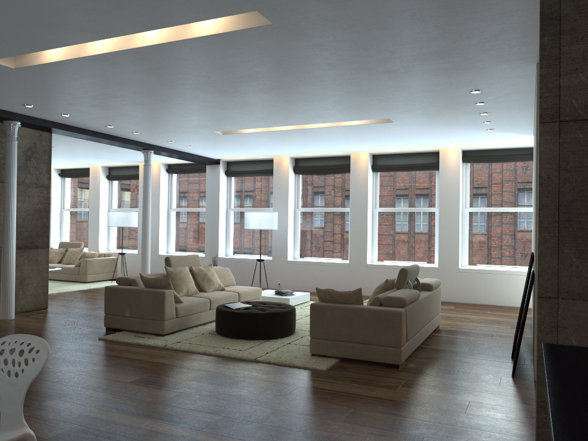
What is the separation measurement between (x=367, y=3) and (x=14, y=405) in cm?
328

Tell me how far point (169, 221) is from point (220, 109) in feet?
22.5

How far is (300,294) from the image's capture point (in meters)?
9.35

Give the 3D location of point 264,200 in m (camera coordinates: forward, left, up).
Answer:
(12.11, 0.70, 0.48)

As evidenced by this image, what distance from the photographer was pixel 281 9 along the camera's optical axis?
3727 mm

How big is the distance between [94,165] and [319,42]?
10779mm

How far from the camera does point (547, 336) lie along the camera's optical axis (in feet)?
9.55

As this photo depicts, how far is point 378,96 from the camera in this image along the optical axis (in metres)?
6.11

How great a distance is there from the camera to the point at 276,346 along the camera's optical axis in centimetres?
592

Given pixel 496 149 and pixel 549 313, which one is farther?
pixel 496 149

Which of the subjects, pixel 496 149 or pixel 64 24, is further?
pixel 496 149

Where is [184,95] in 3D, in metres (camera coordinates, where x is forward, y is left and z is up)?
(6.23, 1.35, 1.53)

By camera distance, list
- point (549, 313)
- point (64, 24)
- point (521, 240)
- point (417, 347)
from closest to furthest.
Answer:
point (549, 313), point (64, 24), point (417, 347), point (521, 240)

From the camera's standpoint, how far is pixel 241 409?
3.91m

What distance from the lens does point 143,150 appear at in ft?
33.2

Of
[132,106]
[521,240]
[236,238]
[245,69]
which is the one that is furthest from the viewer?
[236,238]

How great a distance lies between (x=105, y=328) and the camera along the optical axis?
686 centimetres

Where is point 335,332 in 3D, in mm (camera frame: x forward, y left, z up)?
(5375, -433, -1179)

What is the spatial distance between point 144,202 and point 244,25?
663 centimetres

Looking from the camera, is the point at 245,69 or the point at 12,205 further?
the point at 12,205

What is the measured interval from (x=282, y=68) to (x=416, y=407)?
337cm

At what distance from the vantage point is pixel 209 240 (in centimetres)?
1230

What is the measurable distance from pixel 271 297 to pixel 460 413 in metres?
5.31
